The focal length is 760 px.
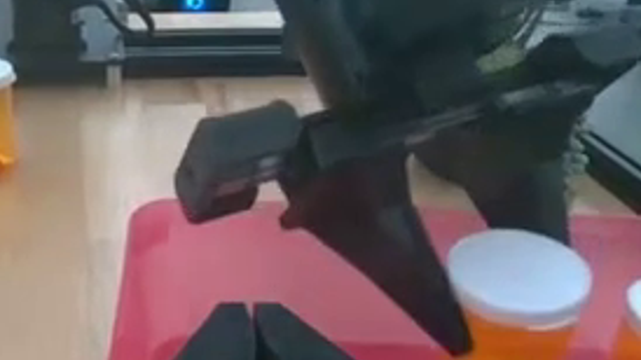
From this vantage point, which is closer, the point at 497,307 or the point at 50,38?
the point at 497,307

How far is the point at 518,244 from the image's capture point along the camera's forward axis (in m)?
0.294

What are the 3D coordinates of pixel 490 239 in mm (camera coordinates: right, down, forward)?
(61, 23, 296)

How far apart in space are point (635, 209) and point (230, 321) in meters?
0.451

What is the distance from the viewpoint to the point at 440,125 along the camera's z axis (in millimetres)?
274

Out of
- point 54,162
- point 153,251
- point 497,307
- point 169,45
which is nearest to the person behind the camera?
point 497,307

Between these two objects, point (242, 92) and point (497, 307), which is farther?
point (242, 92)

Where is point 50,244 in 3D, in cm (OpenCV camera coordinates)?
(-14.5, 3.4, 38.5)

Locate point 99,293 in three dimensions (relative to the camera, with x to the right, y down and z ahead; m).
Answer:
(-0.109, 0.056, 0.356)

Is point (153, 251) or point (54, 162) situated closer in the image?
point (153, 251)

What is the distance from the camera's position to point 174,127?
1.748 ft

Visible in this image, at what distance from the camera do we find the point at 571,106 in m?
0.303

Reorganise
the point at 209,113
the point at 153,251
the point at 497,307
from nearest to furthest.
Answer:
the point at 497,307, the point at 153,251, the point at 209,113

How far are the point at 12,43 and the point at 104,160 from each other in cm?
17.8

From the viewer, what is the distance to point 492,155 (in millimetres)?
310

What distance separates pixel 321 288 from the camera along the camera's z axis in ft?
1.100

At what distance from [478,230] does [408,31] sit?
104 mm

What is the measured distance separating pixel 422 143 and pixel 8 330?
0.651ft

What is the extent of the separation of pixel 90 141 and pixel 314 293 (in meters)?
0.234

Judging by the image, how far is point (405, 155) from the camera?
0.270m

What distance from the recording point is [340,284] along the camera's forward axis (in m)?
0.337

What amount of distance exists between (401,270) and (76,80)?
399 millimetres

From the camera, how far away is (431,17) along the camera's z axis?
257mm
